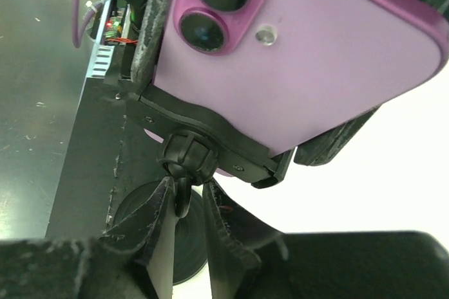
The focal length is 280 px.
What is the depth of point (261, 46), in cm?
7.6
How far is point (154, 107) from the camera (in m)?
0.109
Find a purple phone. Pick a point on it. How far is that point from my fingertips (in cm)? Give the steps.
Where the fingertips would meet: pixel (188, 180), depth ≈ 14.9 cm
Purple phone: pixel (289, 59), depth ≈ 7.7 cm
Ahead = object depth - fingertip depth = 7.7 - 14.9 = -7.2 cm
Right of the fingertips ≈ 2.9 cm
Down from the fingertips ≈ -4.2 cm
Distance = √(ahead² + right² + down²) = √((-7.2)² + 2.9² + (-4.2)²) = 8.8 cm
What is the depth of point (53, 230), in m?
0.315
